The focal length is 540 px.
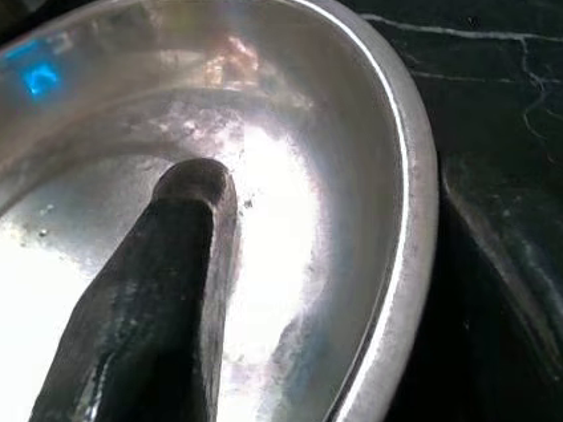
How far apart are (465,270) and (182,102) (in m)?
0.12

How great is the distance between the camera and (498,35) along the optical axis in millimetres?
163

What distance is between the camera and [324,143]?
0.450 feet

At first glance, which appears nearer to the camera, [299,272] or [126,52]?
[299,272]

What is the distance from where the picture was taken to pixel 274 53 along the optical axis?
153mm

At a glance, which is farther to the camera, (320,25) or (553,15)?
(553,15)

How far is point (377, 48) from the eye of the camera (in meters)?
0.12

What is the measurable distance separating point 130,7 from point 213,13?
0.03m

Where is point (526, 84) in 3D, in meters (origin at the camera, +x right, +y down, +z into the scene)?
(0.068, -0.035, 0.147)

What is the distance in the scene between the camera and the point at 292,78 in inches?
5.92

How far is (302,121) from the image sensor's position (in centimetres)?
14.6

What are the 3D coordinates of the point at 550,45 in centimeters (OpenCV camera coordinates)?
(7.8, -4.8, 15.4)

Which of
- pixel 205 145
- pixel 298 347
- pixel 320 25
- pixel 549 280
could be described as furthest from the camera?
pixel 205 145

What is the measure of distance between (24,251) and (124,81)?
0.07 metres

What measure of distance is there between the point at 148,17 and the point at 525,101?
12.0cm

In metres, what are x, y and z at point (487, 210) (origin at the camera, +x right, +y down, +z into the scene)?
(0.029, 0.000, 0.076)

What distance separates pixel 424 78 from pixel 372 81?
5.3 centimetres

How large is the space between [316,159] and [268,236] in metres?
0.02

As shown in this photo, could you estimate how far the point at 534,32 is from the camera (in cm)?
15.9

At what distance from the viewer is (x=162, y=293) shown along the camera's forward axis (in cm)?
6.2

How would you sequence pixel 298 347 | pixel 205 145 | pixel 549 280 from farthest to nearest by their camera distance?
pixel 205 145 > pixel 298 347 > pixel 549 280

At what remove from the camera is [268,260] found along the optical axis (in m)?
0.13

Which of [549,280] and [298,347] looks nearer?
[549,280]
